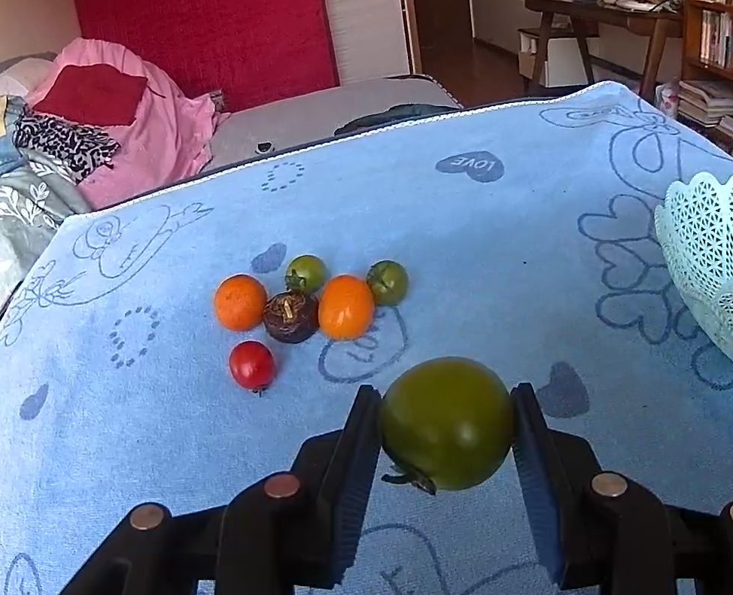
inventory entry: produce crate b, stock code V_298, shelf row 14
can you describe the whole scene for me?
a black gripper is holding a green tomato-like fruit above a light blue cloth with hearts and drawings on it. a small group of red, orange, green and dark purple fruits sits on the cloth, with a pale mint openwork basket at the right. behind it are a bed with pink and red fabric, a wooden desk and a bookshelf.

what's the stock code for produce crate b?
the stock code for produce crate b is V_298.

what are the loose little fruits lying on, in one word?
cloth

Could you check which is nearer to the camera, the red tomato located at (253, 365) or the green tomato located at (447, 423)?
The green tomato

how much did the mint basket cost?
can't tell from the photo

